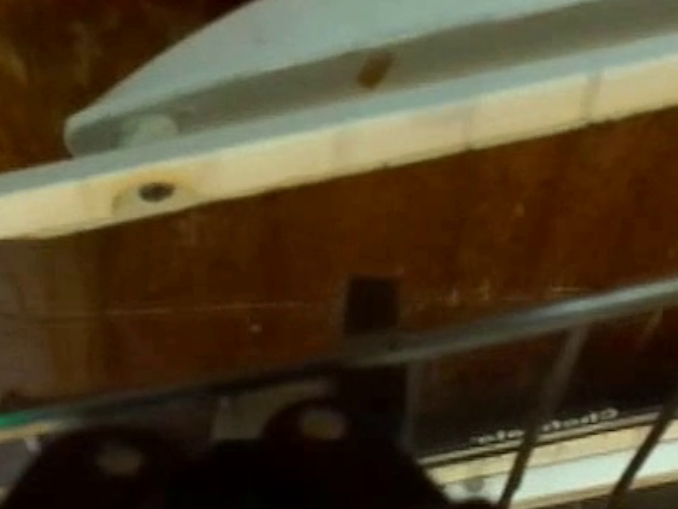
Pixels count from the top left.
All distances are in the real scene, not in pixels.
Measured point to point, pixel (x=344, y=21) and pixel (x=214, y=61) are 0.9 inches apart.
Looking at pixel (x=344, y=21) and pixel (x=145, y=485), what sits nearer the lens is pixel (x=145, y=485).
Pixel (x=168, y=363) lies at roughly 13.4 inches from the camera.
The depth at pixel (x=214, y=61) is 8.6 inches.
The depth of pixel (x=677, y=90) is 8.2 inches.
